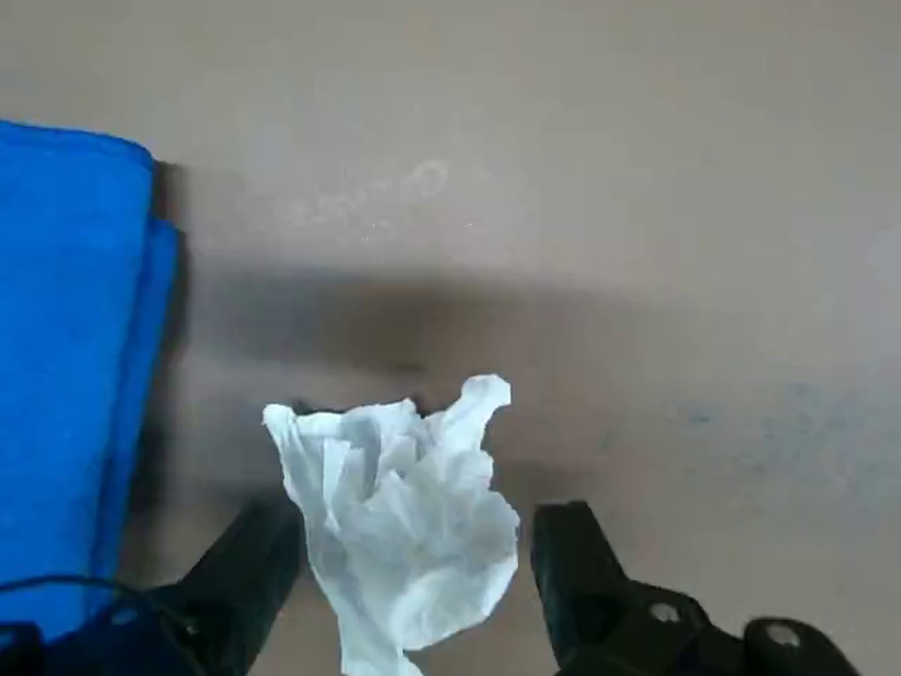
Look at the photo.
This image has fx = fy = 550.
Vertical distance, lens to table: 7.4 inches
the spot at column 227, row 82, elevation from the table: 0.0 inches
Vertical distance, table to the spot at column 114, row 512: 0.8 inches
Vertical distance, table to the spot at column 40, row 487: 1.2 inches
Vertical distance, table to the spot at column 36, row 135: 0.9 inches
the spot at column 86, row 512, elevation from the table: 1.2 inches
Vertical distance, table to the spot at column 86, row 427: 1.1 inches
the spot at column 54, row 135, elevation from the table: 0.9 inches
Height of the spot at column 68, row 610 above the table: 1.2 inches
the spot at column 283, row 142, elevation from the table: 0.0 inches
